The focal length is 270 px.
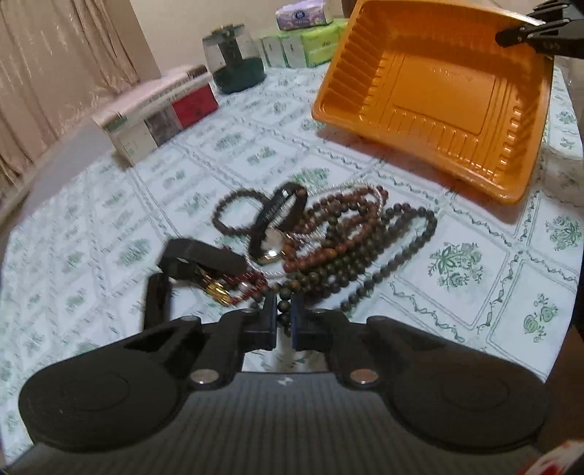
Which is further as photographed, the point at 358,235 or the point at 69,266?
the point at 69,266

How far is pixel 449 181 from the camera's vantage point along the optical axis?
22.7 centimetres

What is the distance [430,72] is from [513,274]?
0.267 m

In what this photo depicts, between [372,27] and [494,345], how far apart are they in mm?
387

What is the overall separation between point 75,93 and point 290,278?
2053mm

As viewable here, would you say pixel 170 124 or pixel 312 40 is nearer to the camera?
pixel 170 124

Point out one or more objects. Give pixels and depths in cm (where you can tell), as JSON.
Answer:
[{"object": "black-strapped watch", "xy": [274, 227]}, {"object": "dark green glass jar", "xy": [237, 61]}, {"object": "small dark bead bracelet", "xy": [233, 216]}, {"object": "black strap", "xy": [197, 255], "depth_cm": 20.4}]

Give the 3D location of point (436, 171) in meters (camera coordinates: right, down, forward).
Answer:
(0.152, -0.061, 0.239)

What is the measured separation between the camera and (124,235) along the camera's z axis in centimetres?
29.7

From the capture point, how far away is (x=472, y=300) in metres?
0.153

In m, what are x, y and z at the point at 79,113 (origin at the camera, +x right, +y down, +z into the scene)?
(-1.440, -0.828, 1.355)

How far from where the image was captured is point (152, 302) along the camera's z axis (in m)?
0.199

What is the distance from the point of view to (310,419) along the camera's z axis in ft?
0.153

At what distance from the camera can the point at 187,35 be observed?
3.352 ft

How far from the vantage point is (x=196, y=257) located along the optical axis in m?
0.203

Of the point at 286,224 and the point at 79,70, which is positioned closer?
the point at 286,224

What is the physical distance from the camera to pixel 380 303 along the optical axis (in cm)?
17.4

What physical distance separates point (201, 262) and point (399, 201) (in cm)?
17.7
